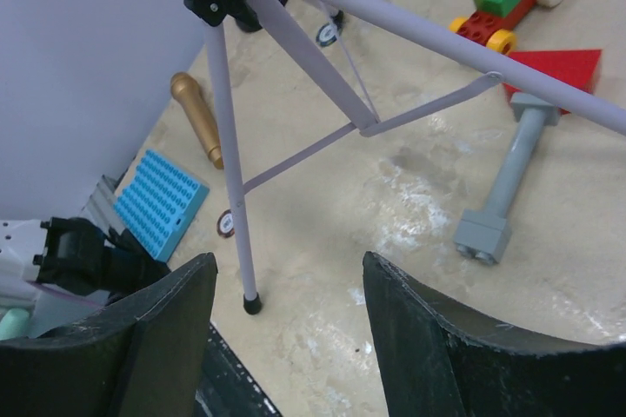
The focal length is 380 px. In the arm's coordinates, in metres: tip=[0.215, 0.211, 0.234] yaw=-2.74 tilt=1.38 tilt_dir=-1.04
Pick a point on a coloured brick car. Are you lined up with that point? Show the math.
Coloured brick car: at (487, 28)
Going straight down, the gripper lands at: (446, 356)
Gap right in the image ≈ 0.108 m
Gap up in the image ≈ 0.267 m
Image right, in the arm's axes = (cos(yaw), sin(yaw)) = (cos(-2.74), sin(-2.74)) = (-0.920, -0.391)
Image up, in the arm's axes = (-sin(yaw), cos(yaw)) = (0.391, -0.920)
Move = gap right × image right + gap up × image up = 0.108 × (-0.920, -0.391) + 0.267 × (0.391, -0.920) = (0.005, -0.288) m
Target = tip + move = (0.215, 0.211) + (0.005, -0.288) = (0.220, -0.077) m
Distance to move = √(0.005² + (-0.288)²) = 0.288 m
Lined up (within 0.02 m)? 0.288 ≥ 0.02, so no
